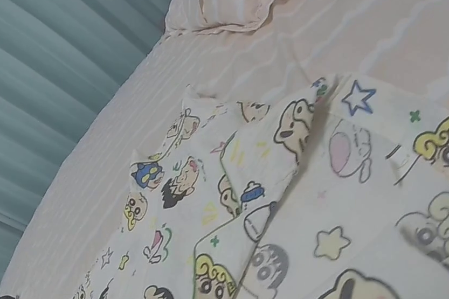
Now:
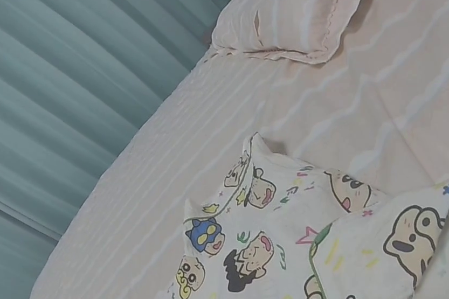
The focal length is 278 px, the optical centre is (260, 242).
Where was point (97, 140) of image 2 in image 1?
[58, 128]
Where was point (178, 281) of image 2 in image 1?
[126, 216]
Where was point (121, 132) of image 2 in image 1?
[78, 118]
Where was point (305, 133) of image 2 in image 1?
[232, 84]
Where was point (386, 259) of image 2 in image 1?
[275, 147]
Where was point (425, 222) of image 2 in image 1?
[299, 110]
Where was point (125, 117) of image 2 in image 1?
[84, 102]
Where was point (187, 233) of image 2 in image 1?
[133, 174]
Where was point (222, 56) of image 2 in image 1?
[174, 37]
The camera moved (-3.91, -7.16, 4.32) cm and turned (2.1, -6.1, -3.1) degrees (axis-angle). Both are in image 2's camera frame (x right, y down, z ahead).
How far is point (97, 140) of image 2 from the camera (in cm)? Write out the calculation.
In image 1: (58, 128)
Lens distortion: too large to triangulate
Estimated depth ≈ 129.2 cm
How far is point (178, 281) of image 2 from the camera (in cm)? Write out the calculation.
In image 1: (126, 216)
Lens distortion: too large to triangulate
Estimated depth ≈ 29.8 cm
